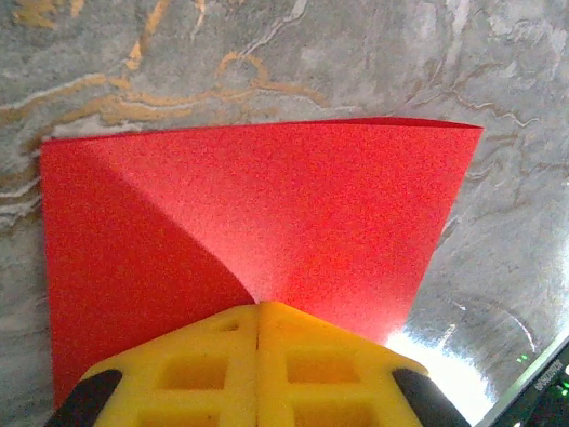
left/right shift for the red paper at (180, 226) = 0.012 m left
